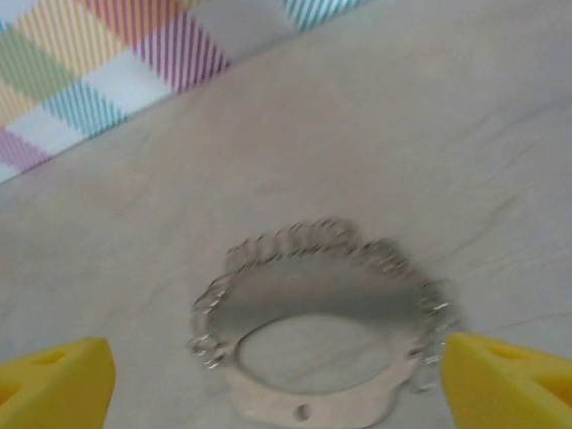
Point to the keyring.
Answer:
[294, 233]

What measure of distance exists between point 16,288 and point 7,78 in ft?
0.869

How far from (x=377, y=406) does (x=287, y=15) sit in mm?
366

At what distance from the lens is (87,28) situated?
1.368 feet

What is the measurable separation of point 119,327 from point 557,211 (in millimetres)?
356

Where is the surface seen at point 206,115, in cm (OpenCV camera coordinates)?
(-8.9, -11.2, 44.2)

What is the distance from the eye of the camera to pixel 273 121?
15.02 inches

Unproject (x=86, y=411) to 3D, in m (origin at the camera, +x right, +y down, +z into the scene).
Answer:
(-0.042, 0.041, 0.082)

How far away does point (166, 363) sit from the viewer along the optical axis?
1.058 feet

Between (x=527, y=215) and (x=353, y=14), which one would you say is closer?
(x=527, y=215)

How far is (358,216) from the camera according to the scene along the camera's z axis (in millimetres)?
292

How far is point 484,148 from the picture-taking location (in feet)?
0.874

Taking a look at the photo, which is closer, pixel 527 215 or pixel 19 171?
pixel 527 215

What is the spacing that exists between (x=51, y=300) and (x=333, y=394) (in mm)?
356

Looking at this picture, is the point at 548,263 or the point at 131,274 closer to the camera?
the point at 548,263

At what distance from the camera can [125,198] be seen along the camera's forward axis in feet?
1.491

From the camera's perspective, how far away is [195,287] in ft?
1.123

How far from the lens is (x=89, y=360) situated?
3.27 inches
